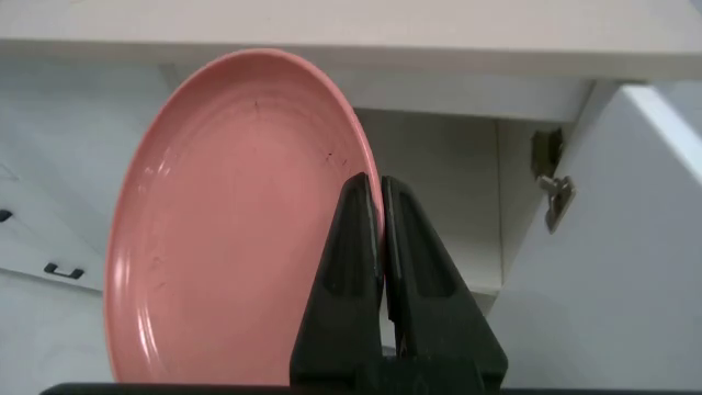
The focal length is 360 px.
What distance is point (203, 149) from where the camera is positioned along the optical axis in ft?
0.70

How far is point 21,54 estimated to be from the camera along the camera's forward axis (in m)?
0.35

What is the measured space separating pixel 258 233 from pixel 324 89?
8.1 cm

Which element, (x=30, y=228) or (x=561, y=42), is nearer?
(x=561, y=42)

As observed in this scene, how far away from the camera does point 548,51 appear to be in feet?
0.74

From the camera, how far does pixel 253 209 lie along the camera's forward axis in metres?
0.19

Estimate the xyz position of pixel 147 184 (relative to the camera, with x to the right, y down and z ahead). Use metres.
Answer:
(-0.128, -0.008, 0.225)

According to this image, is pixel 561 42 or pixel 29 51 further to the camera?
pixel 29 51

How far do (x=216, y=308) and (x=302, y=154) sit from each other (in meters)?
0.10

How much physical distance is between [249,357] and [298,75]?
0.14m

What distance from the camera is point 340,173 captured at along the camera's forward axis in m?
0.16

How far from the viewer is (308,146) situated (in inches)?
6.89

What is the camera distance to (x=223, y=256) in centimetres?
19.6

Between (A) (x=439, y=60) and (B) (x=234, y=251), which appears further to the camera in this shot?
(A) (x=439, y=60)

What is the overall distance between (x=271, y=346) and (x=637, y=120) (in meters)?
0.24

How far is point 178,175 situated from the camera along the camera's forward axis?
222 millimetres

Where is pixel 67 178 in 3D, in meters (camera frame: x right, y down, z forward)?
(-0.419, -0.028, 0.527)
